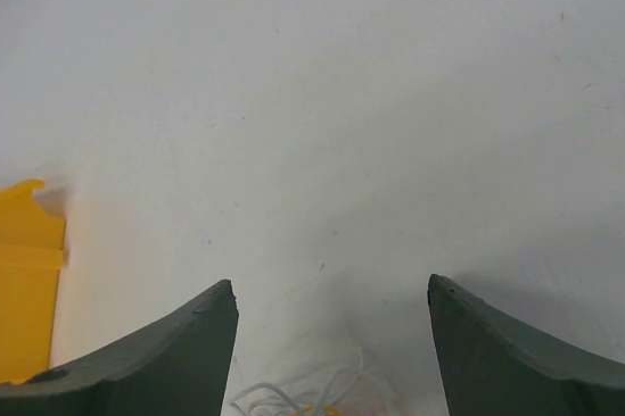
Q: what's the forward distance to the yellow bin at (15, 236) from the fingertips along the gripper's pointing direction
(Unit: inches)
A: ~4.2 in
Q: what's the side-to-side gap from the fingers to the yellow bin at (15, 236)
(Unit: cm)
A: Left by 21.8 cm
